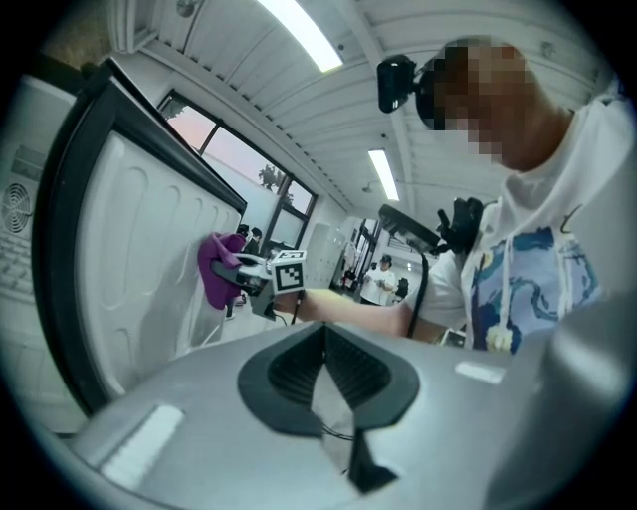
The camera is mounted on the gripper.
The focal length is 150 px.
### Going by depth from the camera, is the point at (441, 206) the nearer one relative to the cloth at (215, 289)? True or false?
False.

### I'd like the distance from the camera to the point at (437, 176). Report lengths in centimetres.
Looks like 152.1 centimetres.

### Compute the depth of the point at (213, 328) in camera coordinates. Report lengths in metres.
0.320 metres.

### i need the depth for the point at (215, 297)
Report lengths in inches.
10.3 inches.

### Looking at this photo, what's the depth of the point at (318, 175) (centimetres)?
The depth is 258.2 centimetres.

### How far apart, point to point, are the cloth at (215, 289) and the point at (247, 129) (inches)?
90.6 inches or so.

